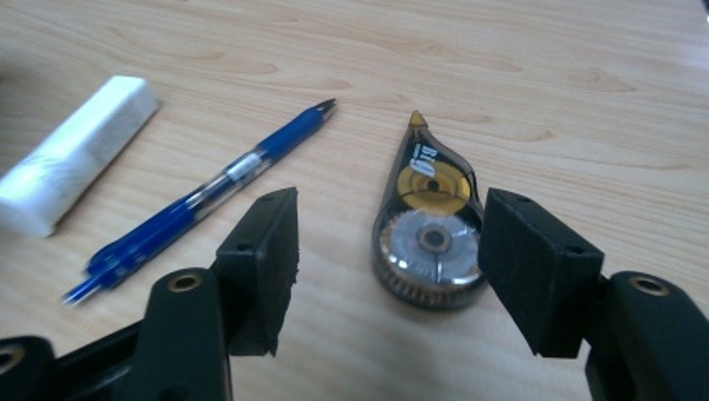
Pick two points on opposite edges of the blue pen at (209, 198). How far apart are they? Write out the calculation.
Actual size ≈ 13.8 cm
Opposite edges: (64, 297), (328, 118)
Size in the image = sqrt((328 - 64)^2 + (297 - 118)^2) = 319 px
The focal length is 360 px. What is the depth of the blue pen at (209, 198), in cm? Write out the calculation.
Distance = focal length * actual size / size in the image = 360 * 13.8 / 319 = 15.6 cm
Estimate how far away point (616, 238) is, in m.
0.16
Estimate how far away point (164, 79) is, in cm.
22.4
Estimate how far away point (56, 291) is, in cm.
13.9
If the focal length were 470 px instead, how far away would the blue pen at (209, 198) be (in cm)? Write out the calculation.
Distance = focal length * actual size / size in the image = 470 * 13.8 / 319 = 20.3 cm
